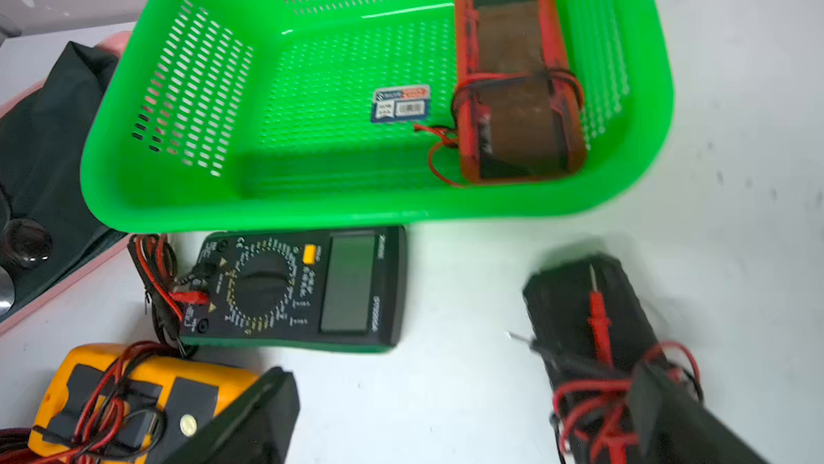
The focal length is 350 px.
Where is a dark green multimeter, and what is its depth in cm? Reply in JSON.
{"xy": [301, 288], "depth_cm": 25.2}
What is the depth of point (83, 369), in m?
0.241
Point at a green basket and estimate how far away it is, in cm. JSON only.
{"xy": [301, 9], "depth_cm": 35.6}
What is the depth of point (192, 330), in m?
0.258
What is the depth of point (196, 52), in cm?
29.8
